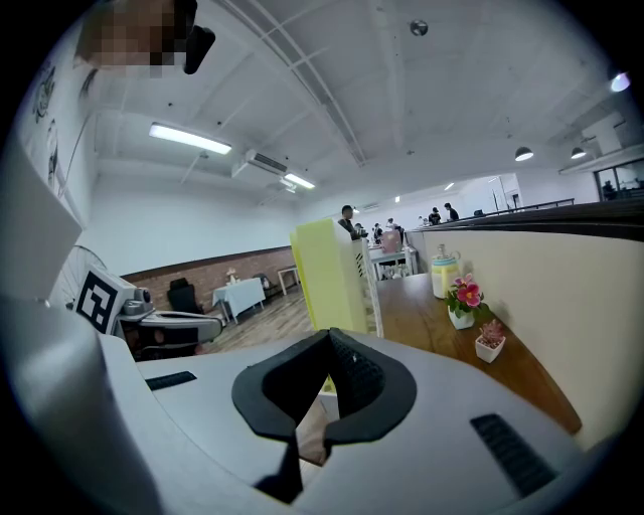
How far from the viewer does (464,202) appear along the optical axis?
3.576 metres

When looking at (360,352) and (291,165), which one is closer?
(360,352)

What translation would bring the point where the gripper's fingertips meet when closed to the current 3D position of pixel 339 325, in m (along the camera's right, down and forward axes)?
(0.021, 0.020, 0.045)

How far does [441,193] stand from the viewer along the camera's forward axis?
381.0cm

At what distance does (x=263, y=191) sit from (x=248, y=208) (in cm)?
75.0

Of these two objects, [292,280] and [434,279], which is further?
[292,280]

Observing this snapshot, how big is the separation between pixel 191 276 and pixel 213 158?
2372 millimetres

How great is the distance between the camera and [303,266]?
5.96 inches

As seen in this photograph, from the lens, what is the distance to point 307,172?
4204 mm

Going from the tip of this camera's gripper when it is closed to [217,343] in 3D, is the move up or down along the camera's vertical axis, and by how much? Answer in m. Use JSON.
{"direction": "down", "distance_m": 1.363}

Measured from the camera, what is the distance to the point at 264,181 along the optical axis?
9.970ft

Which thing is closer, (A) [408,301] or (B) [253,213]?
(A) [408,301]

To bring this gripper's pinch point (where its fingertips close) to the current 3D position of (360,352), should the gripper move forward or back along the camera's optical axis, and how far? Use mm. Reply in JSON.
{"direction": "back", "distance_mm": 36}

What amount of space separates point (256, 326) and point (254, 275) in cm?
166.5

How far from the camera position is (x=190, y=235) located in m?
2.488

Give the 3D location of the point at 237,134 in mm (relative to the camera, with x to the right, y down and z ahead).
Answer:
(-1593, -2207, 2079)

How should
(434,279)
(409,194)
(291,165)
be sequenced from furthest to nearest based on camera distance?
(409,194)
(291,165)
(434,279)

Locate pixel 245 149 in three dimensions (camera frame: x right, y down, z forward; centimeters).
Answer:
(-161.0, -212.3, 244.1)

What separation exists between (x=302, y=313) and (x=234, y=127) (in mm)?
3540

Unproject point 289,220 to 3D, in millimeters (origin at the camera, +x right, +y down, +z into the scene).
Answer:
(-1342, -1291, 5361)

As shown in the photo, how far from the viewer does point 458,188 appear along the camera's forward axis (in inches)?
139.03

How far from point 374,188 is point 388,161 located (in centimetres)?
93.4

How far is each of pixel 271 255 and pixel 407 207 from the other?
4.475 metres

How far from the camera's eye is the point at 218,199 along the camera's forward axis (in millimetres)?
3103

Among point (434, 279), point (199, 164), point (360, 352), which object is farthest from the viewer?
point (199, 164)

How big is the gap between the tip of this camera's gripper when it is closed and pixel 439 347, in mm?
416

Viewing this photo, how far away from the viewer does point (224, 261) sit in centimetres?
313.1
